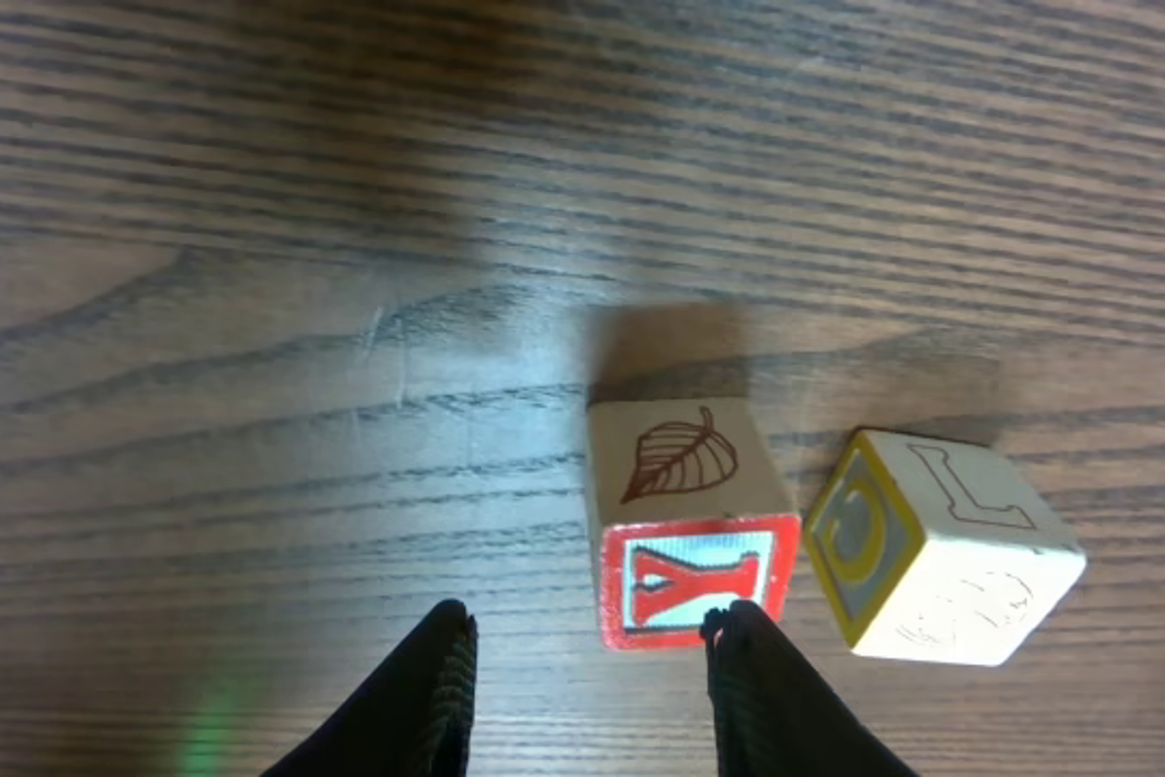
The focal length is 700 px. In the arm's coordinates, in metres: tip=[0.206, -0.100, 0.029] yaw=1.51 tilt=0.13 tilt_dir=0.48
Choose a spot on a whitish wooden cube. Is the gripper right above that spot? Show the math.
Whitish wooden cube: pixel (693, 508)
Where the gripper would land: (570, 493)
Gap right in the picture ≈ 0.017 m
Gap up in the picture ≈ 0.010 m (measured parallel to the ground, though from here the point appears below the landing spot)
Picture right, in the arm's axes = (cos(yaw), sin(yaw)) = (cos(1.51), sin(1.51)) = (0.061, 0.998)
Picture up, in the arm's axes = (-sin(yaw), cos(yaw)) = (-0.998, 0.061)
Move = gap right × picture right + gap up × picture up = 0.017 × (0.061, 0.998) + 0.010 × (-0.998, 0.061) = (-0.009, 0.018) m
Target = tip + move = (0.206, -0.100) + (-0.009, 0.018) = (0.197, -0.082) m
Distance to move = √((-0.009)² + 0.018²) = 0.02012 m
Lined up (within 0.02 m)? 0.02012 ≥ 0.02, so no
